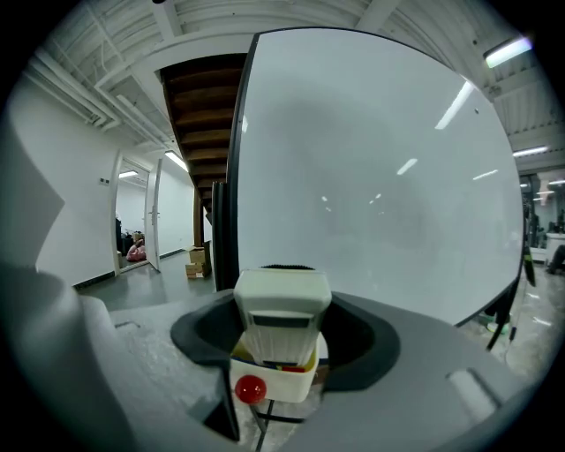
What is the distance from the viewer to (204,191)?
2.286m

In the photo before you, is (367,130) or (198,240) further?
(198,240)

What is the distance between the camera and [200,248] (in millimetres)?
1930

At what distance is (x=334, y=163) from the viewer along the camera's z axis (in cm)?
17.0

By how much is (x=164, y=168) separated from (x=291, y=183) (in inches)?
153.54

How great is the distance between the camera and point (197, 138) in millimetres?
1420

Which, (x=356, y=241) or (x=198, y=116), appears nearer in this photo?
(x=356, y=241)

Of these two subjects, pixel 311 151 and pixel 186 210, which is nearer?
pixel 311 151

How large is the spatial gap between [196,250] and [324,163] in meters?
2.262

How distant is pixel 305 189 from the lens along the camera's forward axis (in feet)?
0.578

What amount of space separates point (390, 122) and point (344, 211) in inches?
7.17

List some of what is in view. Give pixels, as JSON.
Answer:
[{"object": "red round magnet", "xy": [250, 389]}, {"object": "small cream tray", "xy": [291, 381]}, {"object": "eraser", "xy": [281, 305]}]

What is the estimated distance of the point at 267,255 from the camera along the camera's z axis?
18.5 centimetres

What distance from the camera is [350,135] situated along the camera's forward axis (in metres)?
0.165

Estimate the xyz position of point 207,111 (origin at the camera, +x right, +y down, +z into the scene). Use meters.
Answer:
(-0.945, -1.416, 1.223)

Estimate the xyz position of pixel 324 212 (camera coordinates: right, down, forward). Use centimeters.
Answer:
(5.4, -1.8, 17.3)

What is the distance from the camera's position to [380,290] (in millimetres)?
162

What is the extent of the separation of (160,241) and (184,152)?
91.46 inches
